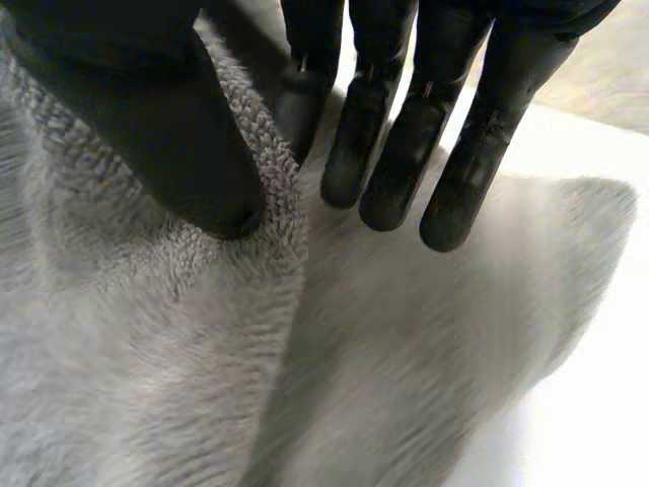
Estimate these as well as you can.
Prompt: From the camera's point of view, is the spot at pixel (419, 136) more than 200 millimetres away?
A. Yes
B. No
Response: B

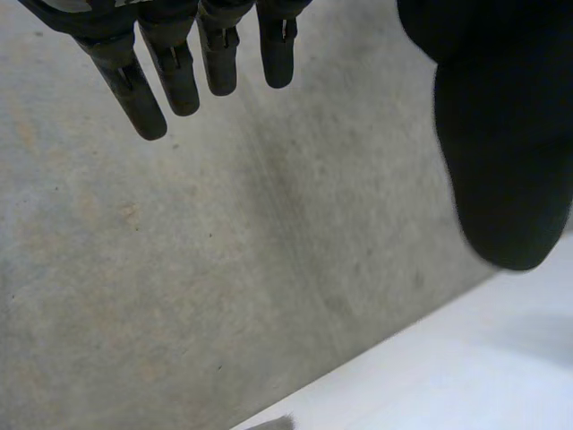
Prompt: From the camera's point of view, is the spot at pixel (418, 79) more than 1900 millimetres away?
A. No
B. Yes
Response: A

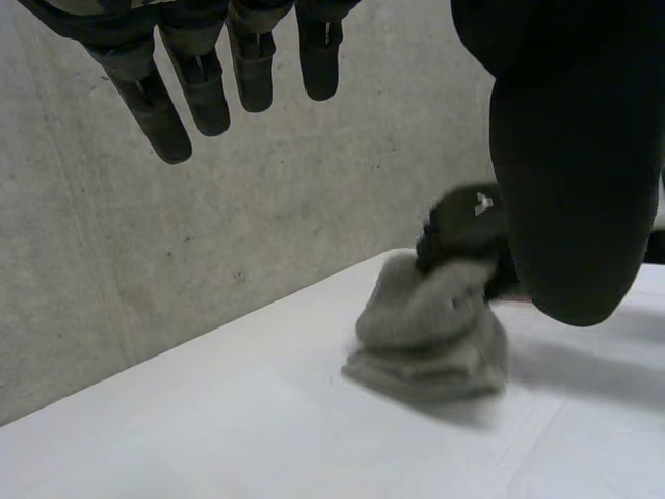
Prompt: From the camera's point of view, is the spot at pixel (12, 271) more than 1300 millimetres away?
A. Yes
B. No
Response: B

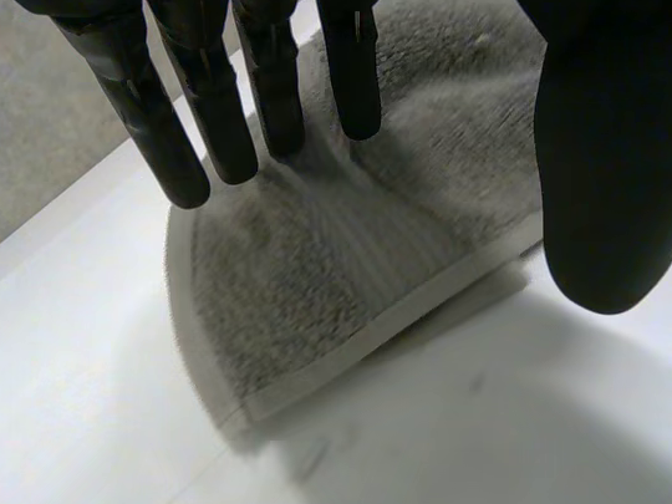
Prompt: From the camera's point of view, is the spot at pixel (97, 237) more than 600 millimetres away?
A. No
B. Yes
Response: A

